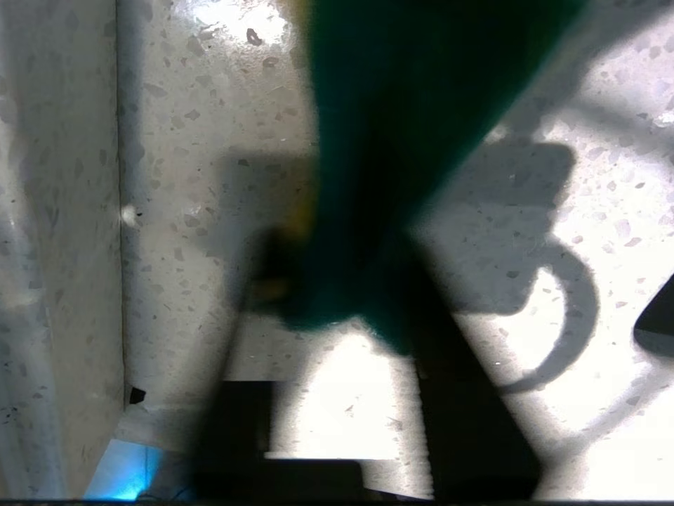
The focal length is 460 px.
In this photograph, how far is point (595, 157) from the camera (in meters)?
0.130

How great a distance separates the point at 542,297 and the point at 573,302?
0.010m

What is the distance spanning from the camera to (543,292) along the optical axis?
0.497 feet

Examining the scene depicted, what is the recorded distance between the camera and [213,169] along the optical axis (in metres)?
0.133

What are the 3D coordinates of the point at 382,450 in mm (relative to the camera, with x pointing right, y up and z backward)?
(18, -79, -182)

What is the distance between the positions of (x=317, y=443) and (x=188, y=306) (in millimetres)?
77

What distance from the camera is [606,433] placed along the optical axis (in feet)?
0.599

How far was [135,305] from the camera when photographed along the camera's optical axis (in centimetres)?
15.5

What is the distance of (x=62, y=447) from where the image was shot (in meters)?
0.125

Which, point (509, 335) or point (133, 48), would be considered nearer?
point (133, 48)

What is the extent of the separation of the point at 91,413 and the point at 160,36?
0.117 metres

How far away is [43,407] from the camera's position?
0.382ft

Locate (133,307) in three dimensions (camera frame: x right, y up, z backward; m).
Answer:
(-0.072, -0.019, -0.155)

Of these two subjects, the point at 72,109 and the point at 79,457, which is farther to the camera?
the point at 79,457

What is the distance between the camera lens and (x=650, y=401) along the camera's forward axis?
17.5cm

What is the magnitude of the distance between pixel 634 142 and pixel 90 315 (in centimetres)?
16.1

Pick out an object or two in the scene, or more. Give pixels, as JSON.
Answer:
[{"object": "green-and-yellow sponge", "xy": [382, 140]}]

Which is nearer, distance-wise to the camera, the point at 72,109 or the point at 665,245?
the point at 72,109
